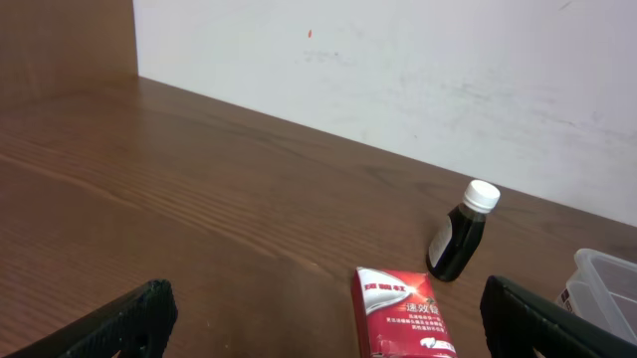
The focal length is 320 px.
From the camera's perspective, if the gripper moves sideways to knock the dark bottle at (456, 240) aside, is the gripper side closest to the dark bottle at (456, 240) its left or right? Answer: right
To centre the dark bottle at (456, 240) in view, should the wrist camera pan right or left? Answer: right
